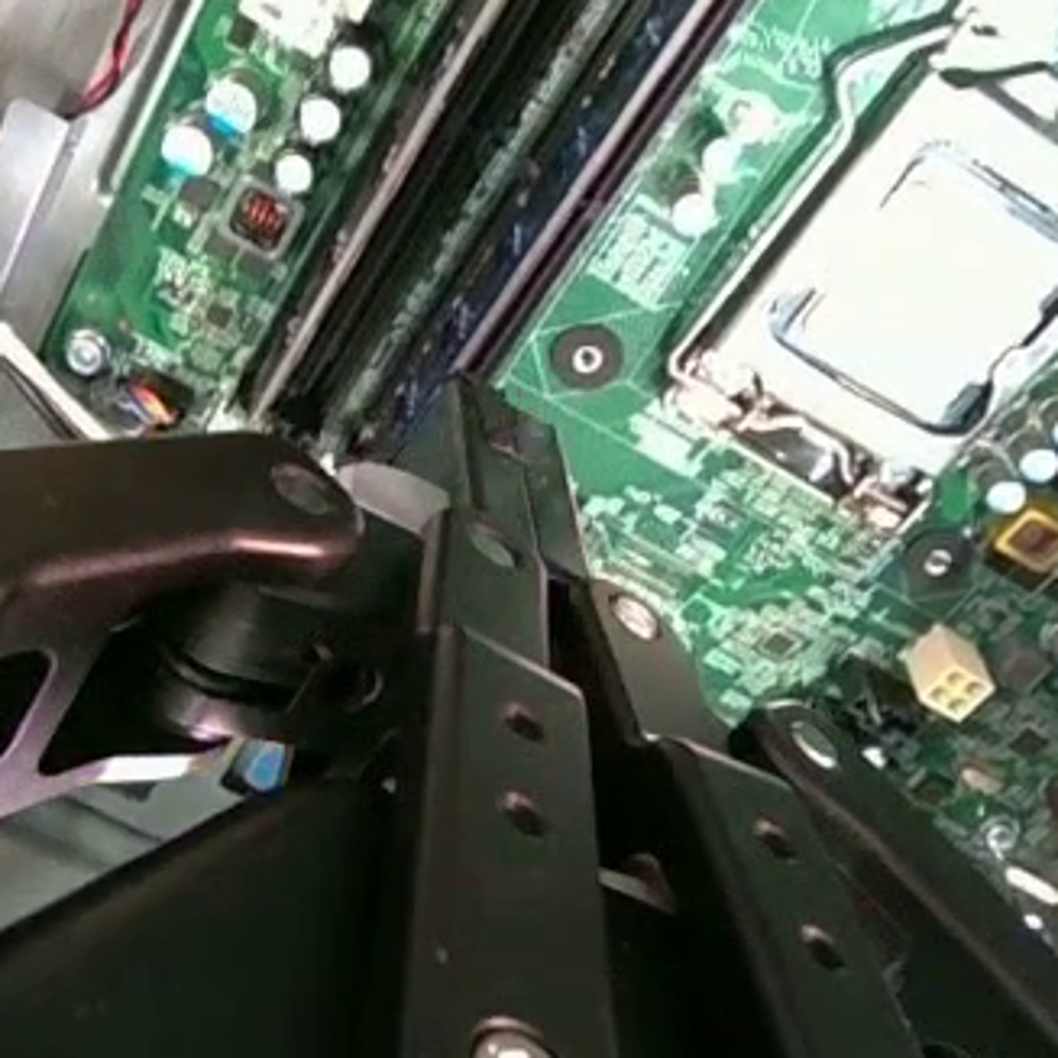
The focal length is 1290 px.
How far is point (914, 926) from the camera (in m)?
0.107
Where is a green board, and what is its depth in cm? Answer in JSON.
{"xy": [781, 587], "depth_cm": 23.6}
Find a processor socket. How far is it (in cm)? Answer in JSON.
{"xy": [952, 244], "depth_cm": 19.3}
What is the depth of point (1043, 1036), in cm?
9.6
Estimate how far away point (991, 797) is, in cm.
25.9
